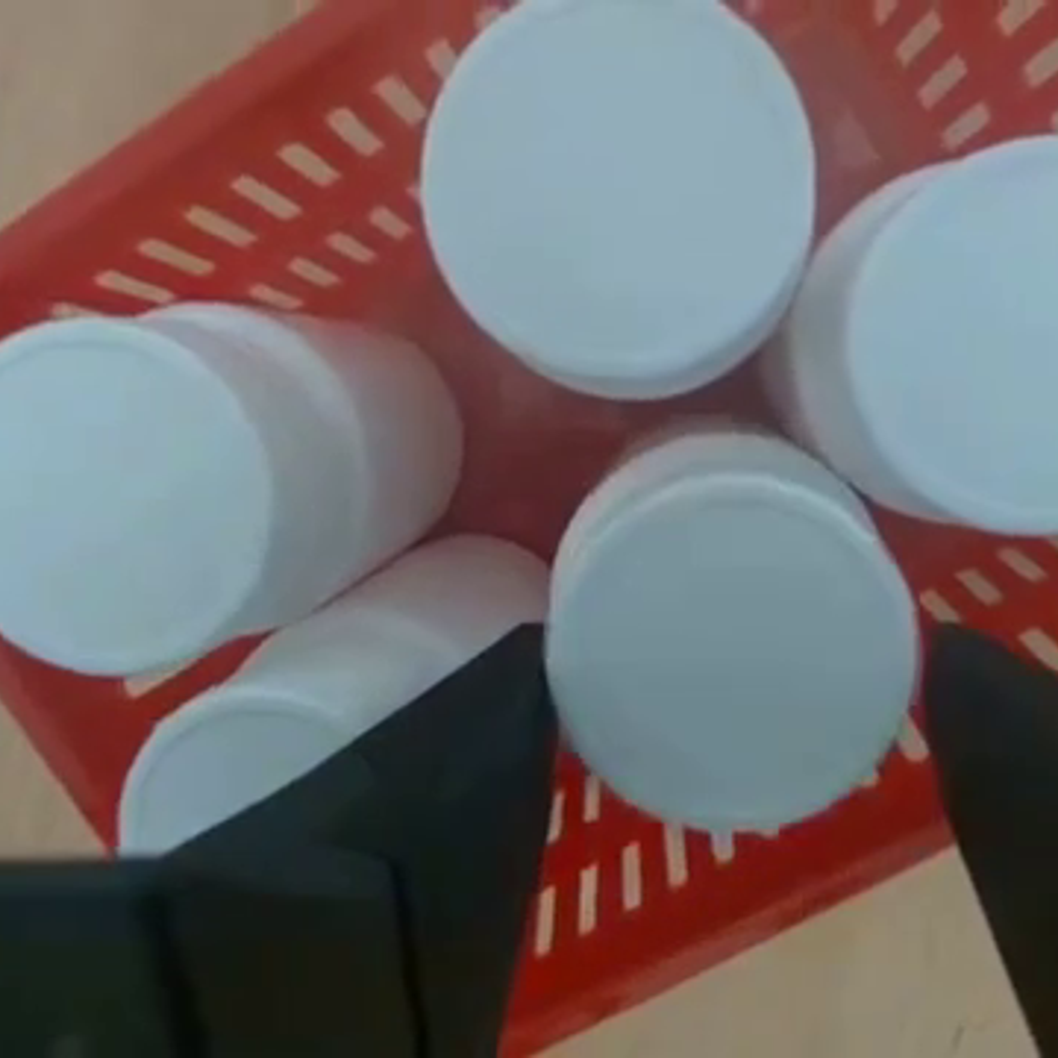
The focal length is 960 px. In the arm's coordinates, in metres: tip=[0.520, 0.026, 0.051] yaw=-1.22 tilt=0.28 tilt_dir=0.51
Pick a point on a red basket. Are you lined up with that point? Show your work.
Red basket: pixel (680, 891)
Where the gripper would land: (727, 691)
Offset right in the picture ≈ -0.005 m
Offset up in the picture ≈ -0.030 m
Picture right, in the arm's axes = (cos(yaw), sin(yaw)) = (cos(-1.22), sin(-1.22)) = (0.344, -0.939)
Picture up, in the arm's axes = (-sin(yaw), cos(yaw)) = (0.939, 0.344)
Move = offset right × picture right + offset up × picture up = -0.005 × (0.344, -0.939) + (-0.030) × (0.939, 0.344) = (-0.030, -0.006) m
New position = tip + move = (0.520, 0.026) + (-0.030, -0.006) = (0.490, 0.020) m
Length of the move = √((-0.030)² + (-0.006)²) = 0.031 m
Lined up (within 0.02 m)? 0.031 ≥ 0.02, so no
